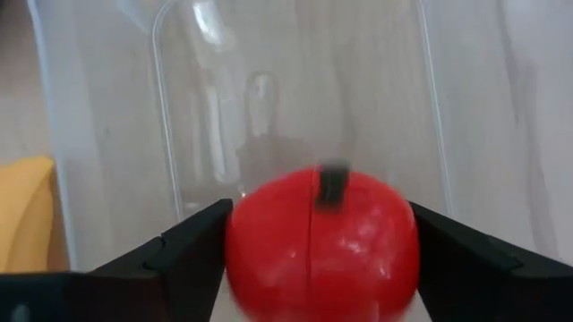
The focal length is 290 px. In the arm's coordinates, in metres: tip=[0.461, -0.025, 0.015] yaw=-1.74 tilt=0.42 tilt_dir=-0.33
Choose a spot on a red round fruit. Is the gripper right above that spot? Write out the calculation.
Red round fruit: pixel (322, 241)
Spot straight below the gripper: (315, 214)
Error right in the image ≈ -0.005 m, ignoring height (the point only appears right of the landing spot because of the viewpoint)
Error up in the image ≈ -0.003 m
Image right, in the arm's axes = (cos(yaw), sin(yaw)) = (cos(-1.74), sin(-1.74)) = (-0.168, -0.986)
Image up, in the arm's axes = (-sin(yaw), cos(yaw)) = (0.986, -0.168)
Move = error right × image right + error up × image up = -0.005 × (-0.168, -0.986) + (-0.003) × (0.986, -0.168) = (-0.002, 0.005) m
Target = tip + move = (0.461, -0.025) + (-0.002, 0.005) = (0.459, -0.020) m
Length of the move = √((-0.002)² + 0.005²) = 0.005 m
Lined up (within 0.02 m)? 0.005 < 0.02, so yes
